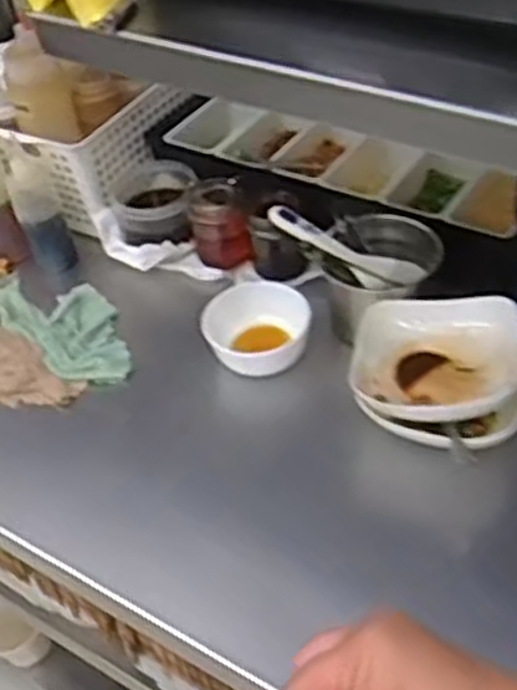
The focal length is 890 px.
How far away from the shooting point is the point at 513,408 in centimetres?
78.9

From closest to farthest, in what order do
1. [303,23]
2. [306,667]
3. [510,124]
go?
[306,667]
[510,124]
[303,23]

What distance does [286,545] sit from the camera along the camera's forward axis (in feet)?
2.677

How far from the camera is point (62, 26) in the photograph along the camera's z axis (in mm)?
647

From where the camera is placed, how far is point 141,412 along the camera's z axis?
89.1cm

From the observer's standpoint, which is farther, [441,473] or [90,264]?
[90,264]

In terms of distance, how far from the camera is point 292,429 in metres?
0.878

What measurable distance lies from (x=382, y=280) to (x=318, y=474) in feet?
0.666

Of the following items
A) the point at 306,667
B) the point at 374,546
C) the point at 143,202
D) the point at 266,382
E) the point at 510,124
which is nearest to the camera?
the point at 306,667

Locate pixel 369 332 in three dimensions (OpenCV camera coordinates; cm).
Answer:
(10.6, -1.2, 84.0)

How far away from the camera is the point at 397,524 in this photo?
0.820 meters

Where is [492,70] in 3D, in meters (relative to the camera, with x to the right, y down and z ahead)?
(0.146, -0.171, 0.543)

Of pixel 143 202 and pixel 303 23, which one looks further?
pixel 143 202

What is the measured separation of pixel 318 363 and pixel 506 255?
0.720ft

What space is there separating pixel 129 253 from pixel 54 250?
0.093 metres

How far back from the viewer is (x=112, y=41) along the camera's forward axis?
63.1 centimetres

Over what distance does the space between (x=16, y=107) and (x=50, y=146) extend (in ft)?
0.190

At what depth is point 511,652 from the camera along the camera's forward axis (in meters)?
0.751

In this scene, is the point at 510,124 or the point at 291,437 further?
the point at 291,437

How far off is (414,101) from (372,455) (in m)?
0.420

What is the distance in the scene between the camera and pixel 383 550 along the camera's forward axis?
31.65 inches

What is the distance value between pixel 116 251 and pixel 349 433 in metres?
0.363

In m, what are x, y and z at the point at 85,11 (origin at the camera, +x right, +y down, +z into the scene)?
(-0.123, -0.238, 0.634)
